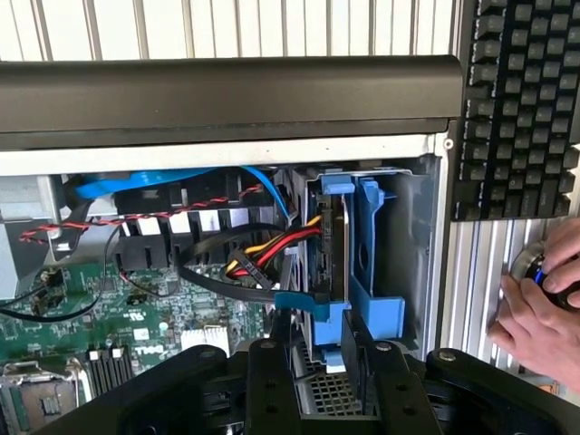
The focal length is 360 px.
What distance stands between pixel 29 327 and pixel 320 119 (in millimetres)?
342

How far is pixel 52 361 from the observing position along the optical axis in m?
0.343

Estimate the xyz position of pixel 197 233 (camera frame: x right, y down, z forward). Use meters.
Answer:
(-0.066, 0.009, 0.253)

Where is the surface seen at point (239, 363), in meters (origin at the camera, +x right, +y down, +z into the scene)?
(-0.014, 0.041, 0.102)

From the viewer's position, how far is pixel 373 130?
172 millimetres

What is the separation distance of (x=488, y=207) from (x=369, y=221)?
179 millimetres

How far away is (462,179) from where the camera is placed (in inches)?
13.30

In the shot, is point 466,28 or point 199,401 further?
point 466,28

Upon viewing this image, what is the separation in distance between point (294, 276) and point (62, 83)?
0.192m

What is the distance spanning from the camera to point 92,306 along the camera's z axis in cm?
32.5

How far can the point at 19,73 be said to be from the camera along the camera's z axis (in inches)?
5.98

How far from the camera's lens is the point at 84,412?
0.246 ft

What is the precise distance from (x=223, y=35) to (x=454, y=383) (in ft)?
1.042

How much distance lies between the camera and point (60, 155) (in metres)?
0.159

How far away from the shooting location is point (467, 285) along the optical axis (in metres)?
0.403

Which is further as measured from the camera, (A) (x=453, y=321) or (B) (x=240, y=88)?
(A) (x=453, y=321)
